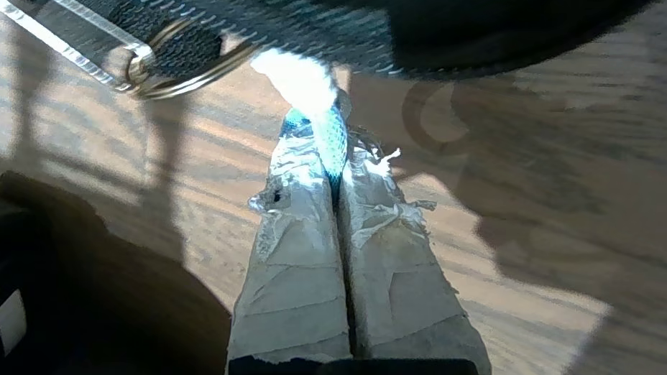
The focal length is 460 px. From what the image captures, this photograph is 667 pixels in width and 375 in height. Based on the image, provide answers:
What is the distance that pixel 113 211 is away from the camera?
12.18 inches

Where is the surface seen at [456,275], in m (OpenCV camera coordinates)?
(0.072, 0.052, 0.283)

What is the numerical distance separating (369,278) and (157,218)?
0.845 feet

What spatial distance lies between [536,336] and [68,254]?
1.116ft

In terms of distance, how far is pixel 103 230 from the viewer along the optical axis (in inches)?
12.71

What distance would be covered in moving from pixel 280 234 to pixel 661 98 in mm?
196

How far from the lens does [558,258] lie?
10.32 inches

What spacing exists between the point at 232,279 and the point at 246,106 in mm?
139

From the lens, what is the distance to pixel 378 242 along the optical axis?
0.088m

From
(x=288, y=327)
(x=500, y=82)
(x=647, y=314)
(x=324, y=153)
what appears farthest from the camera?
(x=647, y=314)

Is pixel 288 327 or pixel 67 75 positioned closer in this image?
pixel 288 327

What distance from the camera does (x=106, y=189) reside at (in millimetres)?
298

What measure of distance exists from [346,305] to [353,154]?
0.038 metres

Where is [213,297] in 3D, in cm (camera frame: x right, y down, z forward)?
(-9.1, 8.3, 34.0)

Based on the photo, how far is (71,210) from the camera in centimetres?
31.7

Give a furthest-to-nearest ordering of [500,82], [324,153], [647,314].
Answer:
[647,314] > [500,82] > [324,153]

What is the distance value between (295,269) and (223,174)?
0.203 meters

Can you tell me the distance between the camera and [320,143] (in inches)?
4.15

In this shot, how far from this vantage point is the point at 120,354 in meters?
0.327

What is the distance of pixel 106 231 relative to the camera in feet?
1.058

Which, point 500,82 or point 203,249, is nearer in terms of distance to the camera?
point 500,82

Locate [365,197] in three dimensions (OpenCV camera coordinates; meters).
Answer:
(0.006, 0.002, 0.098)

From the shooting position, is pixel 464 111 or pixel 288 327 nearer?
pixel 288 327
